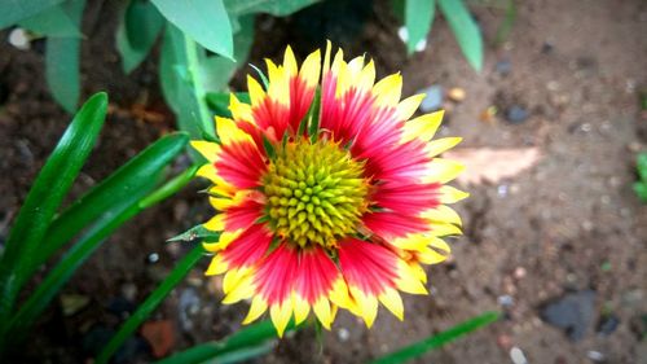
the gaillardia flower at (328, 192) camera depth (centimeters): 27
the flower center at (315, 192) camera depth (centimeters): 27
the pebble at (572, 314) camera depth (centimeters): 40
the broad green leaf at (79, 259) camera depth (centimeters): 31
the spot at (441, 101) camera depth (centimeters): 43
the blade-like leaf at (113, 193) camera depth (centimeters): 29
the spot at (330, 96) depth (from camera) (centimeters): 26
